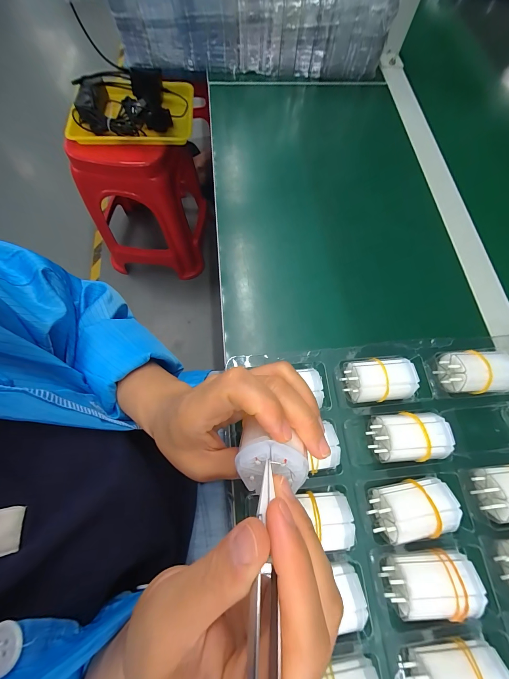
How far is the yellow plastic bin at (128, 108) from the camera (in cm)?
60.9
